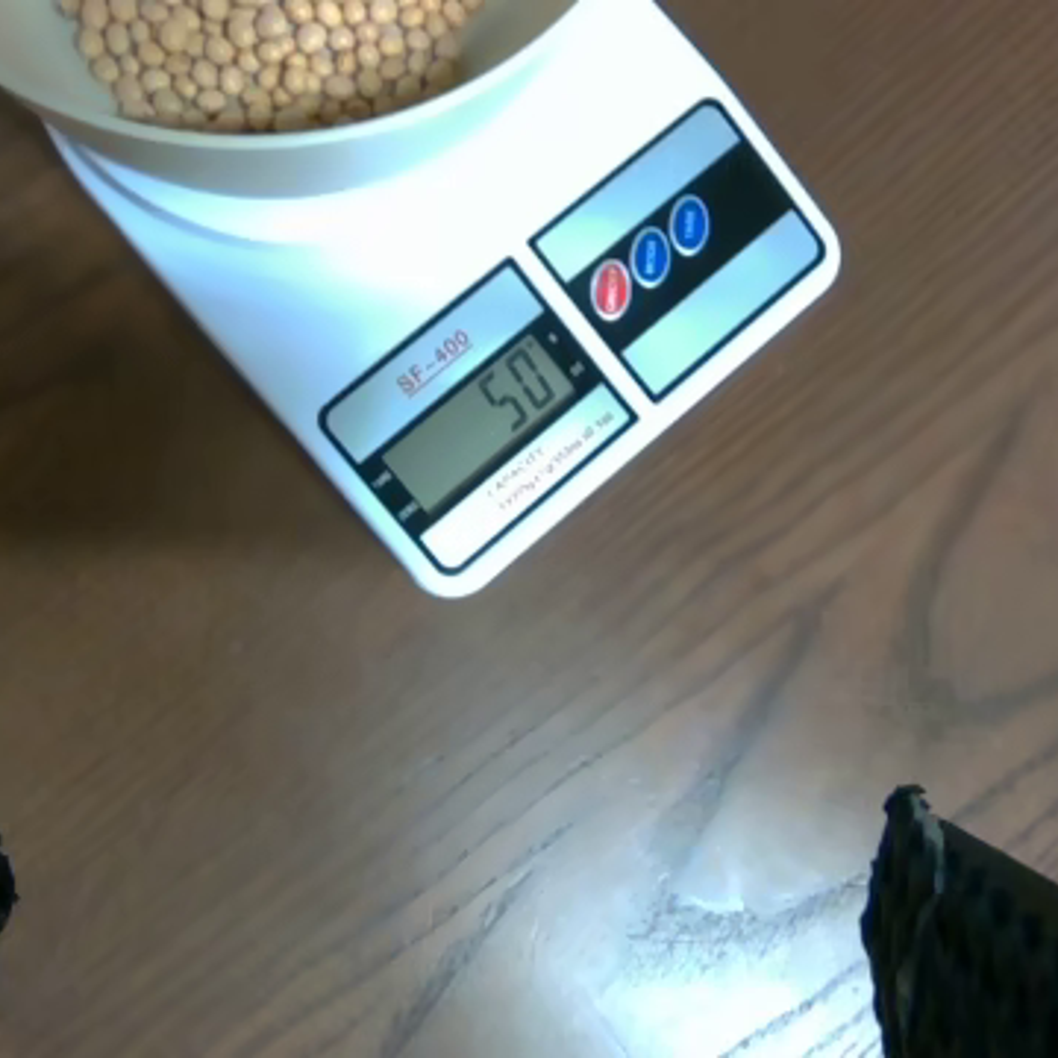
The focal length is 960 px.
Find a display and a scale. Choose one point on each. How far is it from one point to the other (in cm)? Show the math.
Display: pixel (501, 407), depth ≈ 25.2 cm
Scale: pixel (480, 318), depth ≈ 25.2 cm
Difference across the image ≈ 2.4 cm
Depth difference = 25.2 − 25.2 = 0.0 cm
Total distance = √(difference across the image² + depth difference²) = √(2.4² + 0.0²) = 2.4 cm
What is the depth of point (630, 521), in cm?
27.0
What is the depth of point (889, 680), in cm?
27.1
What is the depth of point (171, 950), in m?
0.25
